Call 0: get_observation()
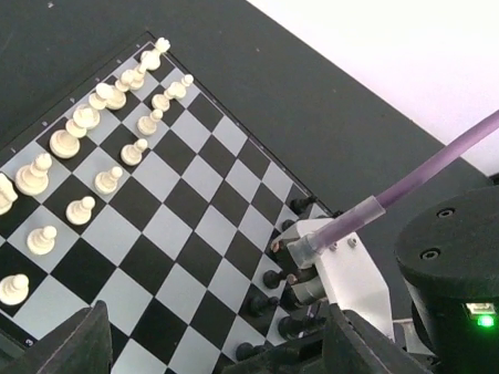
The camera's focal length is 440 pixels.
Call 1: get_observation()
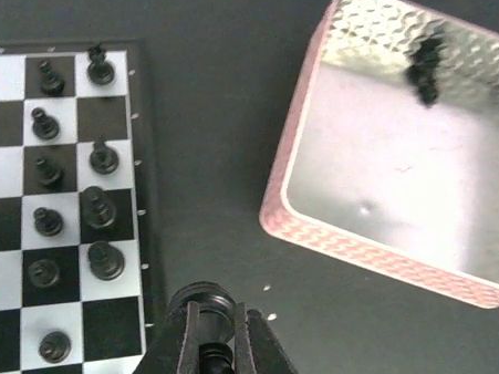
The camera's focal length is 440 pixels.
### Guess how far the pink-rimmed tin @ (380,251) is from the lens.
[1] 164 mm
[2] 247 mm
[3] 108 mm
[2] 247 mm

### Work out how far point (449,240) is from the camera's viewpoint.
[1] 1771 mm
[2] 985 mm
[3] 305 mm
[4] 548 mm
[3] 305 mm

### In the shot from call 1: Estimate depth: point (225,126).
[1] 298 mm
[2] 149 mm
[1] 298 mm

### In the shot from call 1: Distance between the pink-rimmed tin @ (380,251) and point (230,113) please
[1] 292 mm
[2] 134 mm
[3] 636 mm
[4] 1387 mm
[2] 134 mm

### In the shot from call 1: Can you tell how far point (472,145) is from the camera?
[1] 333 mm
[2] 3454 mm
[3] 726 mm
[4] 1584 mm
[1] 333 mm

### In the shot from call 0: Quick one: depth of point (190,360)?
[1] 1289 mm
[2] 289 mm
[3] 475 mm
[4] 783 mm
[2] 289 mm

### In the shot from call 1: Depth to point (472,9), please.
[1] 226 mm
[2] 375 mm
[2] 375 mm

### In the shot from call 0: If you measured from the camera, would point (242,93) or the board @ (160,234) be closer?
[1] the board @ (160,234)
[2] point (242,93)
[1] the board @ (160,234)

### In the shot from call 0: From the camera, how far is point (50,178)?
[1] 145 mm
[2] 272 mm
[2] 272 mm

